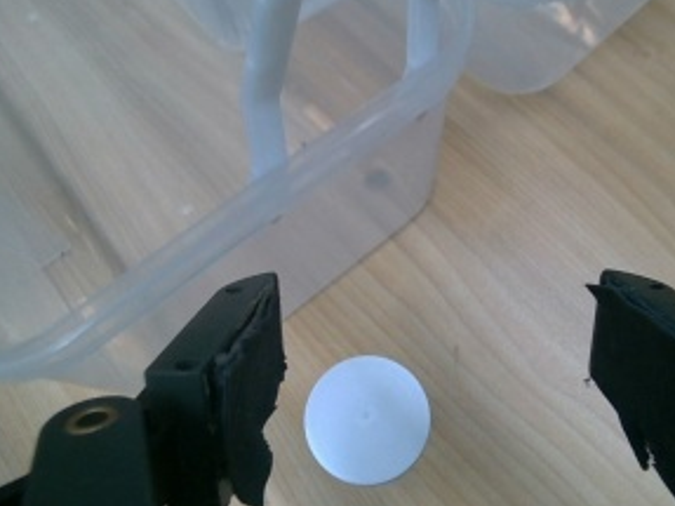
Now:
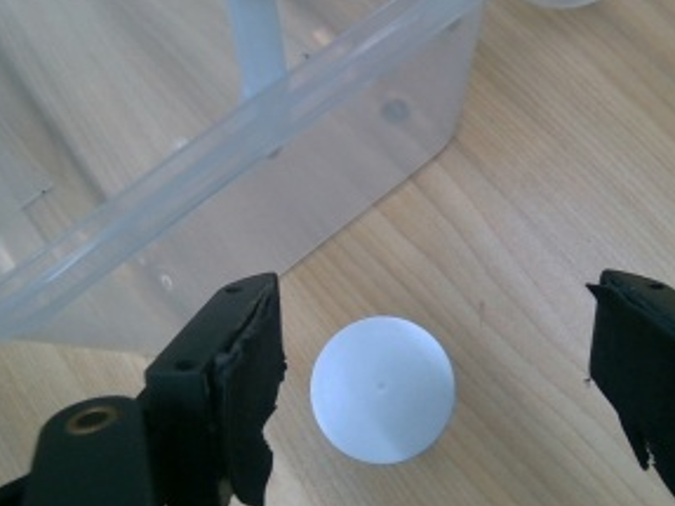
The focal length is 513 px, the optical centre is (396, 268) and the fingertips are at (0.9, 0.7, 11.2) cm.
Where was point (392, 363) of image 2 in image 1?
[375, 396]
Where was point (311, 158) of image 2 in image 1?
[306, 222]
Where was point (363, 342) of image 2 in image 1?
[349, 379]
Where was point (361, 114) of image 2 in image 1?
[349, 184]
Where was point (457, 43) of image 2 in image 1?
[428, 125]
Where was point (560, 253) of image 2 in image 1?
[525, 301]
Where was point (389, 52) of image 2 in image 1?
[372, 137]
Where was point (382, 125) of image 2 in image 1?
[366, 193]
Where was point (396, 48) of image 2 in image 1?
[377, 133]
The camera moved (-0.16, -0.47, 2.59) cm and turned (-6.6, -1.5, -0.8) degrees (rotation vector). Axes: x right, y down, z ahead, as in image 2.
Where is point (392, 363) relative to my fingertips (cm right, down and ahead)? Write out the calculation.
In image 1: (375, 396)
Lens distortion: small
Corrected for the turn = (375, 396) rotated by (6.6, 1.5, 0.8) degrees = (387, 334)
Parallax in y = 334 − 363 = -29 px
Pixels from centre = 334 − 268 = 66 px
Depth = (focal length × move down − pixels from centre × move ahead) ÷ parallax = (513 × (-0.47) − 66 × 2.59) ÷ (-29) = (-241.11 − 170.94) ÷ (-29) = -412.05 ÷ (-29) = 14.2 cm
Right of the camera = (x − centre x) × depth ÷ focal length = (392 − 396) × 14.2 ÷ 513 = -0.1 cm
Down from the camera = (y − centre y) × depth ÷ focal length = (363 − 268) × 14.2 ÷ 513 = 2.6 cm
Offset = (right, down, depth) − fingertips = (-0.1, 2.6, 14.2) − (0.9, 0.7, 11.2) = (-1.0, 1.9, 3.0) cm
Between the fingers? no
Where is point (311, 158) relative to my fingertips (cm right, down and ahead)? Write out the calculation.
In image 1: (306, 222)
Lens distortion: small
Corrected for the turn = (306, 222) rotated by (6.6, 1.5, 0.8) degrees = (319, 161)
Parallax in x = 319 − 311 = 8 px, too small to triangulate
Depth ≈ 14.6 cm
Right of the camera = (x − centre x) × depth ÷ focal length = (311 − 396) × 14.6 ÷ 513 = -2.4 cm
Down from the camera = (y − centre y) × depth ÷ focal length = (158 − 268) × 14.6 ÷ 513 = -3.1 cm
Offset = (right, down, depth) − fingertips = (-2.4, -3.1, 14.6) − (0.9, 0.7, 11.2) = (-3.3, -3.8, 3.4) cm
Between the fingers? no
